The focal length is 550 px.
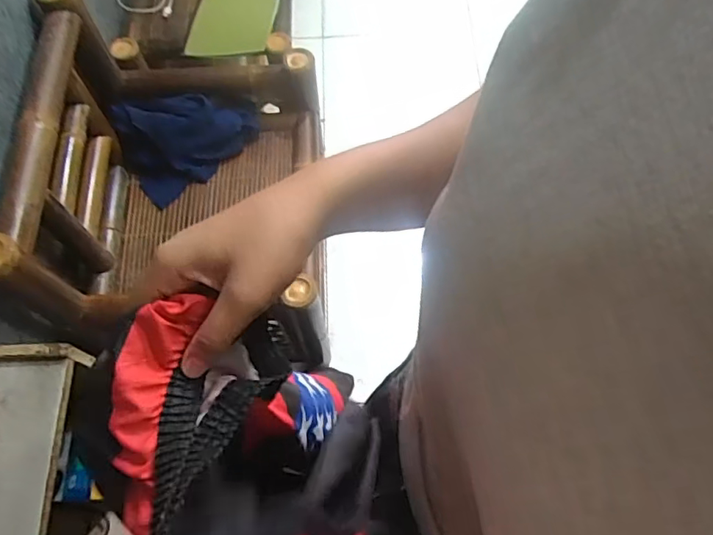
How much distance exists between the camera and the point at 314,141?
1326mm

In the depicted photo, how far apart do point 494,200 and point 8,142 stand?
923 mm

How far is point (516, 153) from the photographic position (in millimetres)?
221

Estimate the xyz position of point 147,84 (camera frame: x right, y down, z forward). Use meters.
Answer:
(-0.437, -0.382, 1.151)

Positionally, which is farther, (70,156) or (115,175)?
(115,175)

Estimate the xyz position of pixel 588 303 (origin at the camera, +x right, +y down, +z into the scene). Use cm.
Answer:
(7.6, 1.2, 18.1)

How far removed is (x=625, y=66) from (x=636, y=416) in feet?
0.369

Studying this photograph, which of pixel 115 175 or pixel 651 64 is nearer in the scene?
pixel 651 64

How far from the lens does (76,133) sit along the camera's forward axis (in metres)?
0.999

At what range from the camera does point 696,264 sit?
151 mm

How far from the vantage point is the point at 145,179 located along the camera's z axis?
1.167 meters

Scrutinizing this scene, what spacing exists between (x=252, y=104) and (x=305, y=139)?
14.3cm

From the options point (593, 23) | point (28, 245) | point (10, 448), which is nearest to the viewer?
point (593, 23)

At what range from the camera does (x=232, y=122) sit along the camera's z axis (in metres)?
1.208

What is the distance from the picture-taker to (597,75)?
19.0cm

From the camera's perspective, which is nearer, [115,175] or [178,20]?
[115,175]

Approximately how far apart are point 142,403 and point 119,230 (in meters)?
0.968

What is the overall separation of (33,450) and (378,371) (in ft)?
2.778

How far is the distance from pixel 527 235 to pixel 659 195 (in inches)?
2.08

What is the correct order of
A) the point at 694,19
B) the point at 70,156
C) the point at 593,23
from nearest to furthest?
the point at 694,19 < the point at 593,23 < the point at 70,156

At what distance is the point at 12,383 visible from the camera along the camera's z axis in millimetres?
482

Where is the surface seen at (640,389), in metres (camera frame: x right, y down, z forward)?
(0.086, 0.037, 0.167)

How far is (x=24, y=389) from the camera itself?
1.582 ft
